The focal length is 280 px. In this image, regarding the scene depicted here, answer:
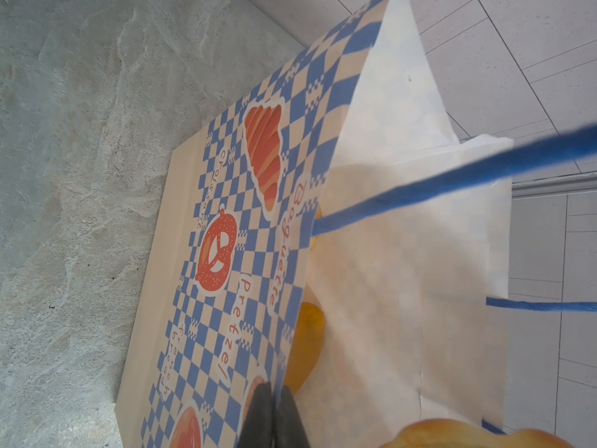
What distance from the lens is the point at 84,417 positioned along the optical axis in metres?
0.26

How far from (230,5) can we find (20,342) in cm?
42.7

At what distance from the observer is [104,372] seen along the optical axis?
268mm

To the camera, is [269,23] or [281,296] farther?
[269,23]

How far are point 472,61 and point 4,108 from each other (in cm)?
61.8

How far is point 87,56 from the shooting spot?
0.27 meters

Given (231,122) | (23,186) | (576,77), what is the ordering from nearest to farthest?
1. (231,122)
2. (23,186)
3. (576,77)

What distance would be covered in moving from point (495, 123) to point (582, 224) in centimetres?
33.0

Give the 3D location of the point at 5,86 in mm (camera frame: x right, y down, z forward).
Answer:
(-264, -117, 227)

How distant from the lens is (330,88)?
103 millimetres

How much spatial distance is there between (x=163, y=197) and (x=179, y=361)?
197 millimetres

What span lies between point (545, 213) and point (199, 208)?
34.84 inches

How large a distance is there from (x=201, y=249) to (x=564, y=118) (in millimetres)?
689

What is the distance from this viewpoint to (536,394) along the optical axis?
694 mm

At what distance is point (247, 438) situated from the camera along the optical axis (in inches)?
2.50

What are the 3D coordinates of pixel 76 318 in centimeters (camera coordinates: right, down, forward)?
(-22.2, 8.9, 25.5)

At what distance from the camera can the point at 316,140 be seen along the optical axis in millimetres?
100

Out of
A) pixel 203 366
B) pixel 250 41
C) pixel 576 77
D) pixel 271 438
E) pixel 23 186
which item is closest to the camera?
pixel 271 438

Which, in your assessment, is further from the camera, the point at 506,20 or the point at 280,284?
the point at 506,20

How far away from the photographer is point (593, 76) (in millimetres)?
466

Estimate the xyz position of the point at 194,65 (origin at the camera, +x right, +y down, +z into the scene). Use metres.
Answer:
(-0.129, -0.181, 0.332)

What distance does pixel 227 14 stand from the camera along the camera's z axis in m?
0.36
